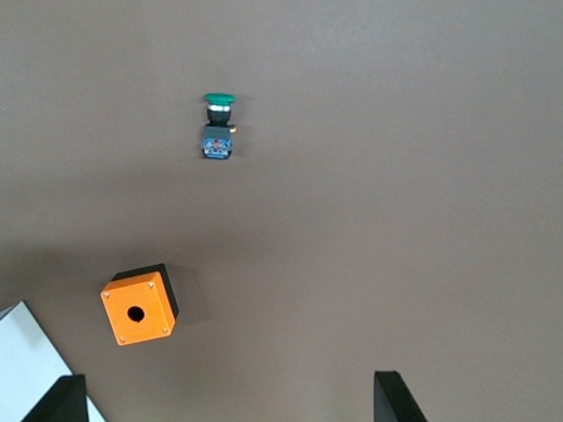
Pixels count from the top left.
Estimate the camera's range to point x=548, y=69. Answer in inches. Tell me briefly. Seen from the camera, point x=548, y=69 lies at a depth of 23.9 inches.
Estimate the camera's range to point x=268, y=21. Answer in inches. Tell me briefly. Seen from the camera, point x=268, y=21 lies at a depth of 23.0 inches.
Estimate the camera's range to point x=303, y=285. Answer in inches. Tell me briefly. Seen from the camera, point x=303, y=285 lies at a depth of 26.6 inches.
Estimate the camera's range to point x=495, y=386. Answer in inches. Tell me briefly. Seen from the camera, point x=495, y=386 lies at a depth of 28.4 inches.
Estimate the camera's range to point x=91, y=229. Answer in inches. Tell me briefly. Seen from the camera, point x=91, y=229 lies at a depth of 25.5 inches.
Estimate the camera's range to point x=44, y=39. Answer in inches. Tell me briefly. Seen from the camera, point x=44, y=39 lies at a depth of 23.0 inches.
